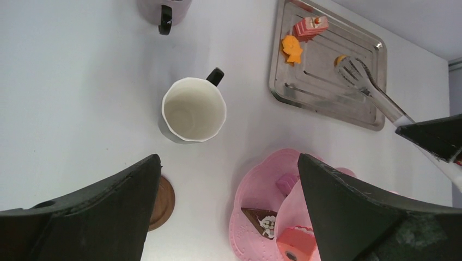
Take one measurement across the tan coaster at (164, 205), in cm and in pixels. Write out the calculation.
True span: about 6.9 cm
Opposite edges: (158, 227), (170, 183)
Span in the image = sqrt((170 - 158)^2 + (227 - 183)^2) = 46 px
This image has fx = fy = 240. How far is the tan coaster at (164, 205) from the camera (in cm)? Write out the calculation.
Distance = focal length * true span / span in the image = 240 * 6.9 / 46 = 36.0 cm
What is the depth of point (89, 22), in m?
0.360
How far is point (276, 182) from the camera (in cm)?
44.9
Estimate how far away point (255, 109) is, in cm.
46.1
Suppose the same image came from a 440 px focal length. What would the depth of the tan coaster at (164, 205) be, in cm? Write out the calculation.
Distance = focal length * true span / span in the image = 440 * 6.9 / 46 = 66.0 cm
